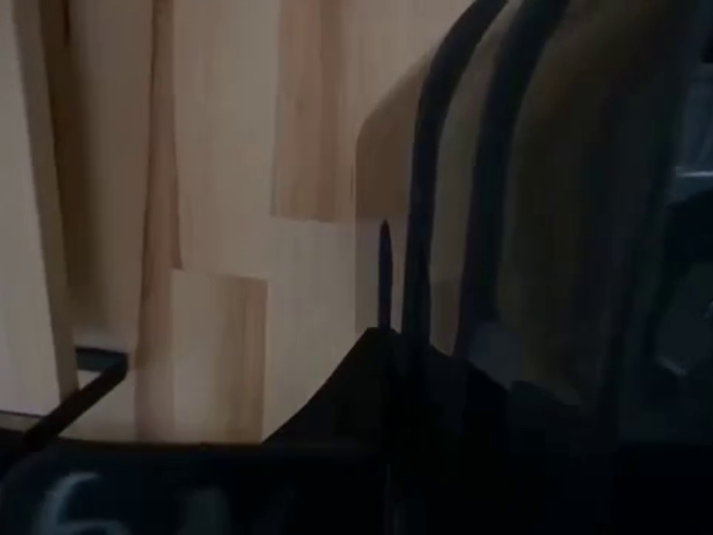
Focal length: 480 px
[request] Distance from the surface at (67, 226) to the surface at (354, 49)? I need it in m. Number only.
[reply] 0.158
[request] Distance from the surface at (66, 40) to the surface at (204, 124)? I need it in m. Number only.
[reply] 0.068
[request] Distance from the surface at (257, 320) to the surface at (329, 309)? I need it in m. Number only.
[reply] 0.036
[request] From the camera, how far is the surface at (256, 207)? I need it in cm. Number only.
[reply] 22.3
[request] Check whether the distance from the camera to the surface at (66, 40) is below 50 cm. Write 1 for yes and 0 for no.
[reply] 1
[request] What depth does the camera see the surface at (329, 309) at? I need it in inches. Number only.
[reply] 9.2
